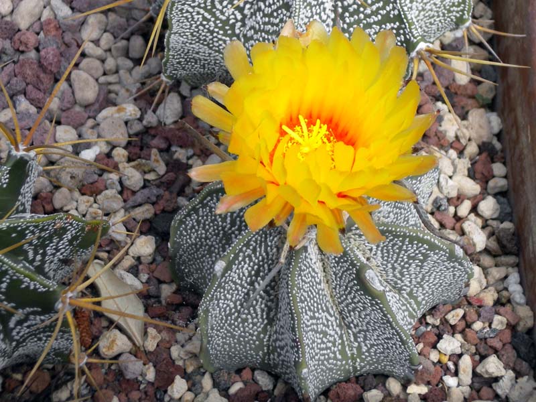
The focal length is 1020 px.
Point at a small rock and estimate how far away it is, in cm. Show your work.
Pixel: (120, 112)
Opposite edges: (96, 115), (140, 110)
Span in the image = √((140 - 96)² + (115 - 110)²) = 44 px
True span ≈ 1.9 cm
Distance from the camera = focal length · true span / span in the image = 1020 · 1.9 / 44 = 44.0 cm
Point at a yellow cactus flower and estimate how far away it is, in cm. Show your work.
Pixel: (316, 130)
Opposite edges: (195, 179), (417, 88)
Span in the image = √((417 - 195)² + (179 - 88)²) = 240 px
True span ≈ 7.3 cm
Distance from the camera = focal length · true span / span in the image = 1020 · 7.3 / 240 = 31.0 cm
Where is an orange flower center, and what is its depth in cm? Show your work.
Pixel: (310, 137)
Opposite edges: (283, 130), (336, 141)
Span in the image = √((336 - 283)² + (141 - 130)²) = 54 px
True span ≈ 1.7 cm
Distance from the camera = focal length · true span / span in the image = 1020 · 1.7 / 54 = 32.1 cm
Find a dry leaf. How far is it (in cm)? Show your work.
Pixel: (120, 303)
Opposite edges: (94, 260), (143, 346)
Span in the image = √((143 - 94)² + (346 - 260)²) = 99 px
True span ≈ 3.8 cm
Distance from the camera = focal length · true span / span in the image = 1020 · 3.8 / 99 = 39.2 cm
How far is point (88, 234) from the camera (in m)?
0.359
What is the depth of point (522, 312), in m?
0.409
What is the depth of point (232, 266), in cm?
35.6
